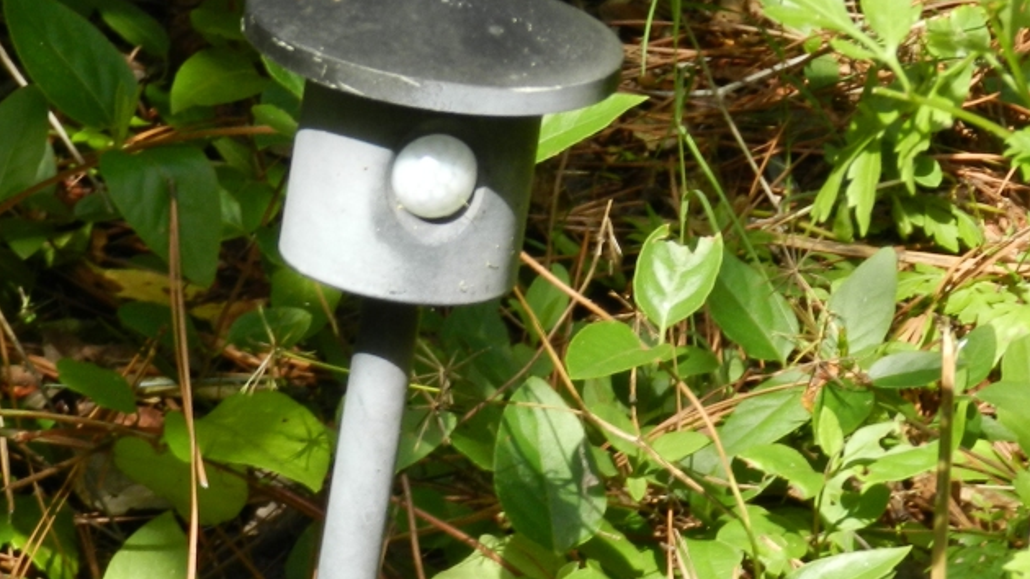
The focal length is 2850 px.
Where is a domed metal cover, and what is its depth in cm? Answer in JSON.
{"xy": [435, 36], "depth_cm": 81.0}
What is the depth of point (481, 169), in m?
0.822
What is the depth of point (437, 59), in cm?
80.0
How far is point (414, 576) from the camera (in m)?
1.159
